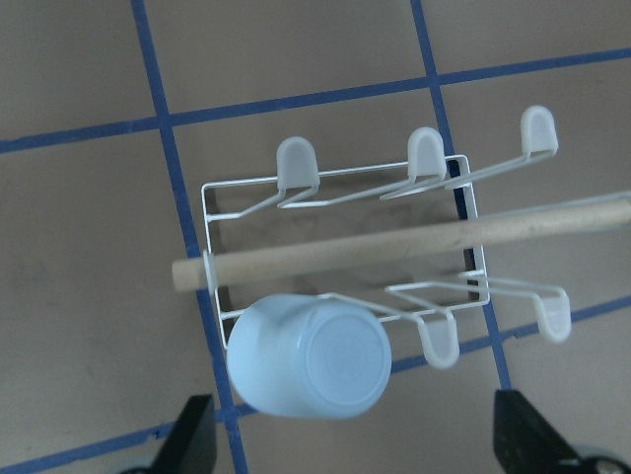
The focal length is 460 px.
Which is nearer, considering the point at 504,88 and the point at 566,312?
the point at 566,312

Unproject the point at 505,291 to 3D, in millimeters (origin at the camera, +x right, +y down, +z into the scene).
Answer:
(168, 49, 410)

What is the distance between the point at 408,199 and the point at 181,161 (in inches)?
7.60

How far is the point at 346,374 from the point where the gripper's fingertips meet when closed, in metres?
0.041

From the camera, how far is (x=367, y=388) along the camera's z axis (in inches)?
7.96

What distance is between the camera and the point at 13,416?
1.095 ft

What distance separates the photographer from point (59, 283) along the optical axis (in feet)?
1.131

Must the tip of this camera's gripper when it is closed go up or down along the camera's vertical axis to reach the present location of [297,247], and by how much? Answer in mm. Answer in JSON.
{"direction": "up", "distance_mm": 53}

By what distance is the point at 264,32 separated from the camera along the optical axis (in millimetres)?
384

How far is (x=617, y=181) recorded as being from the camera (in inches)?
17.38

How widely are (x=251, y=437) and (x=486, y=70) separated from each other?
379 millimetres

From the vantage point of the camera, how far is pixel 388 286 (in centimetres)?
39.2

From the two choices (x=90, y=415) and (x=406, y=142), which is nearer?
(x=90, y=415)

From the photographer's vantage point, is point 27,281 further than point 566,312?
Yes

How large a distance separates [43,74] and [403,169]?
0.296 m

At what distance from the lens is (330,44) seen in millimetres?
394

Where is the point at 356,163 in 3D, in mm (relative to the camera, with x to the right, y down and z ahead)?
(33, -63, 393)

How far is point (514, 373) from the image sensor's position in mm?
410

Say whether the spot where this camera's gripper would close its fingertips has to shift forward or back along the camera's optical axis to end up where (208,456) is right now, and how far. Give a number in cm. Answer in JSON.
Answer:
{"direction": "back", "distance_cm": 2.3}

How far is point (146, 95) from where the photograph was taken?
363 mm

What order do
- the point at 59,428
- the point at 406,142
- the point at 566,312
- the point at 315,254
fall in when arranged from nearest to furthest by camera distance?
the point at 315,254 < the point at 566,312 < the point at 59,428 < the point at 406,142

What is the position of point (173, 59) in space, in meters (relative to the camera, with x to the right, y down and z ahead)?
(-0.116, -0.142, 0.368)

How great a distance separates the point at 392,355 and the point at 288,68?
0.258 metres

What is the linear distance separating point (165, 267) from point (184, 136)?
10.5 centimetres

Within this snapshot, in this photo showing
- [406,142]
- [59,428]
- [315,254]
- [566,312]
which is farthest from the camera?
[406,142]

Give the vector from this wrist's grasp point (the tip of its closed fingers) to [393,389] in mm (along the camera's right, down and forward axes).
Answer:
(53, 71, 229)

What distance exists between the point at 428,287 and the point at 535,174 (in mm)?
150
